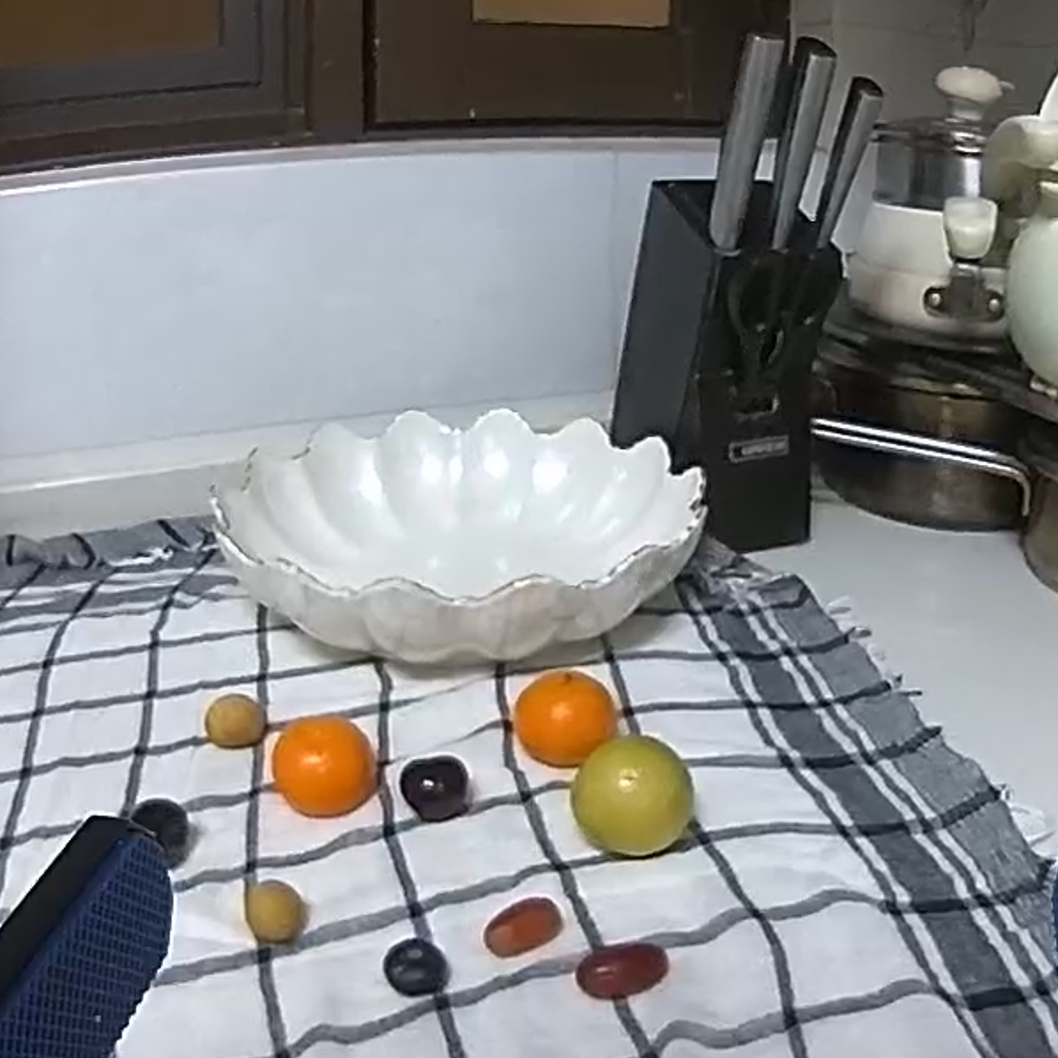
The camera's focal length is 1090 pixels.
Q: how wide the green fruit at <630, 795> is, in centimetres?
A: Edge to edge, the green fruit at <630, 795> spans 4.7 centimetres.
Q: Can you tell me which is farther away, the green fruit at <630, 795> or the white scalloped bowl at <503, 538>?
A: Given the green fruit at <630, 795> and the white scalloped bowl at <503, 538>, the farther one from the lens is the white scalloped bowl.
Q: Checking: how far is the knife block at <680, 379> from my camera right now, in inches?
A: The camera sees the knife block at <680, 379> at a depth of 26.8 inches.
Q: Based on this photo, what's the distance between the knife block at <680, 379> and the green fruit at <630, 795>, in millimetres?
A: The estimated distance from the green fruit at <630, 795> to the knife block at <680, 379> is 335 millimetres.
